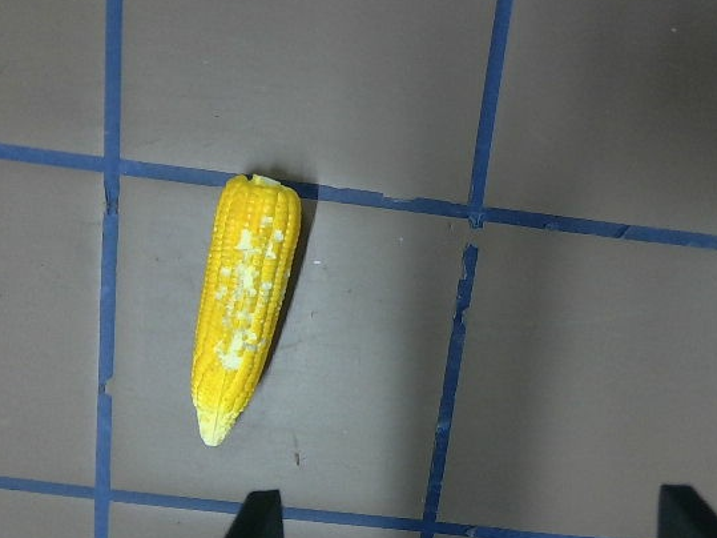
estimated width of the corn	1.8 inches.
the corn major axis length	7.0 inches.
